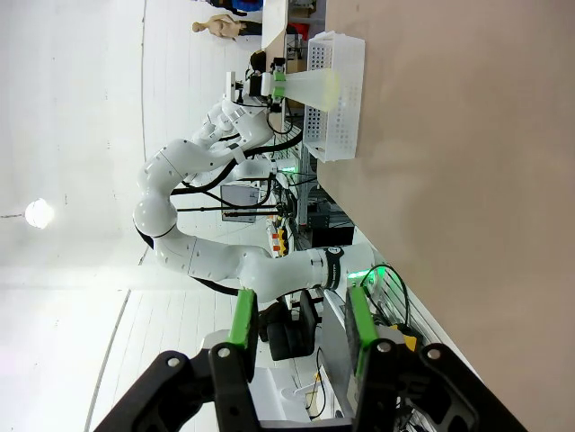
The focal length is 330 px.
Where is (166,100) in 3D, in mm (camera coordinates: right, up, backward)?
(-1786, 1761, -4265)

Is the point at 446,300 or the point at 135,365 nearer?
the point at 446,300

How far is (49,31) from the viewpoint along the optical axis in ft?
10.71

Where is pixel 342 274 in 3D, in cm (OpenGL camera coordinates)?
(15.1, -15.1, -91.1)

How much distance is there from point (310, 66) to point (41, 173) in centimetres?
499.0

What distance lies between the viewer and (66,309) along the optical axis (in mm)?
3024

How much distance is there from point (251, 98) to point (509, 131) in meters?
0.65

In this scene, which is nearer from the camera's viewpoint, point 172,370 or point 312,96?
point 172,370

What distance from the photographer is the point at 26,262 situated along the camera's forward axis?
11.916 feet

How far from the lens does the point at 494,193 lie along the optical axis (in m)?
0.32

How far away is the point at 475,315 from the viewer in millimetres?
349

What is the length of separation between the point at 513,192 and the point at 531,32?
6.86 inches

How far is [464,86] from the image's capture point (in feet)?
1.14

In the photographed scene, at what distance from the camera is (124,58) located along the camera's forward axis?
12.619ft

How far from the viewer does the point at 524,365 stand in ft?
0.85

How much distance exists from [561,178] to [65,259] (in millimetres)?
5049

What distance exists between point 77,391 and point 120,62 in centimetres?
419.3

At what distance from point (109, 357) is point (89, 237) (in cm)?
260.3

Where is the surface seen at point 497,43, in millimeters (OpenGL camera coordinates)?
(236, 202, -276)

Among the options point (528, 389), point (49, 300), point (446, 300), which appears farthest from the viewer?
point (49, 300)

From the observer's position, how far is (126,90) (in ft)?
13.19

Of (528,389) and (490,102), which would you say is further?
(490,102)

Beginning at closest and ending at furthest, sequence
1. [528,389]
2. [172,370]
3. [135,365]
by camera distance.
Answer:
[172,370]
[528,389]
[135,365]
